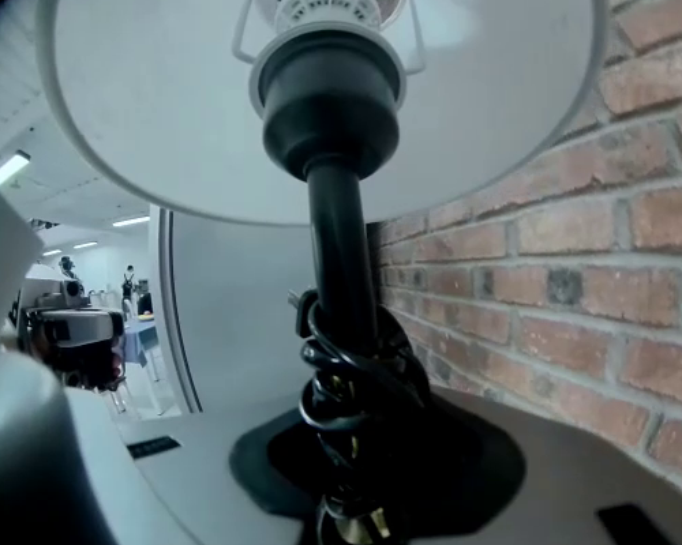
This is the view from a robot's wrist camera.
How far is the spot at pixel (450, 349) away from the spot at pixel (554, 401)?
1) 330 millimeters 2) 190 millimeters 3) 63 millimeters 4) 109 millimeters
2)

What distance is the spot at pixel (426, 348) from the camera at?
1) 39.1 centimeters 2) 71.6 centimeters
1)

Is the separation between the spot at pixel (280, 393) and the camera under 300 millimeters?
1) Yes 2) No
2)

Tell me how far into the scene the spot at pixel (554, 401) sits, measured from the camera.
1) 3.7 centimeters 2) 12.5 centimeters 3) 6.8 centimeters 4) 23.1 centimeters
2)

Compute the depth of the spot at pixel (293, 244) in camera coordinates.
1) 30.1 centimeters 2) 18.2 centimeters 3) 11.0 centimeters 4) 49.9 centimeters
4)

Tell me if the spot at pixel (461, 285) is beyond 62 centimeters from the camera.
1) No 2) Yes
1)

